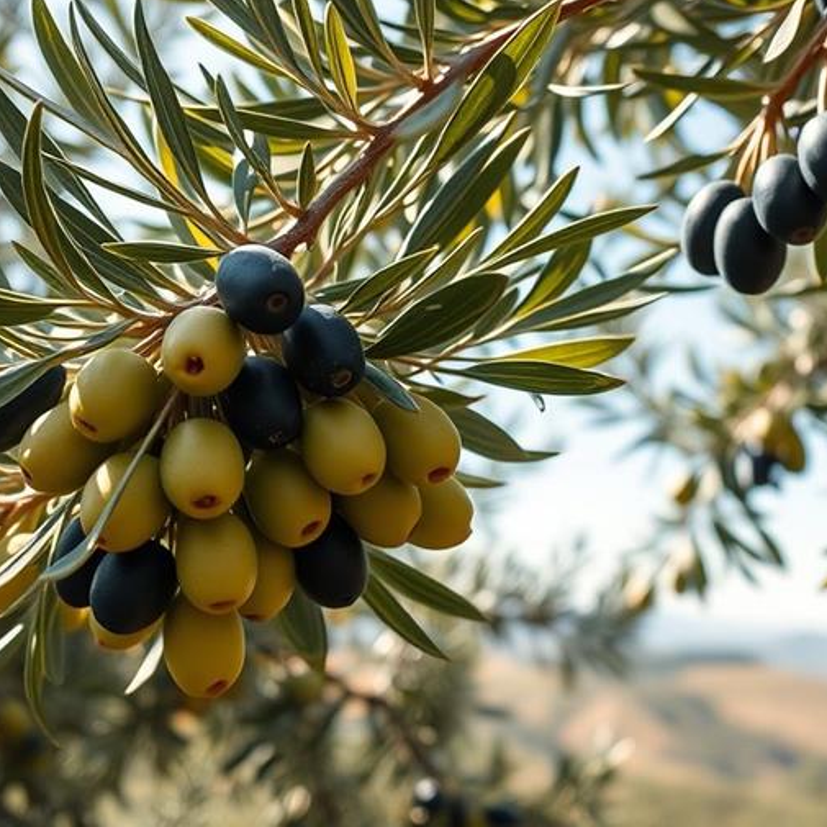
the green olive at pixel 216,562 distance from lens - 28.2 cm
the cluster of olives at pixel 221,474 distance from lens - 27.6 cm
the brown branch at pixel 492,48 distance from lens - 35.4 cm
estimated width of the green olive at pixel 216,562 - 2.0 cm
